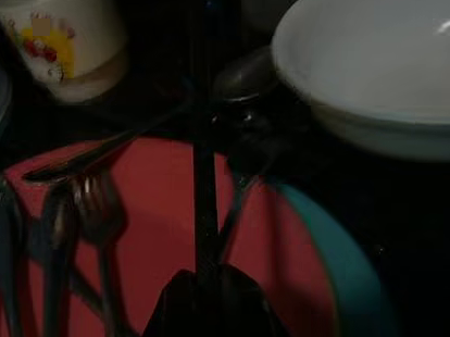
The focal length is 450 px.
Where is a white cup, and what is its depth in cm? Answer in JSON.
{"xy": [57, 12], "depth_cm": 29.6}
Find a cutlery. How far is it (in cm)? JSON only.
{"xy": [102, 215], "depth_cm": 21.5}
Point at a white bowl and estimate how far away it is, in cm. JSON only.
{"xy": [400, 53], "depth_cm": 25.2}
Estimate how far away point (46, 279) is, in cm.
19.3
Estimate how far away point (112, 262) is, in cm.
20.0
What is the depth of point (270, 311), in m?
0.085
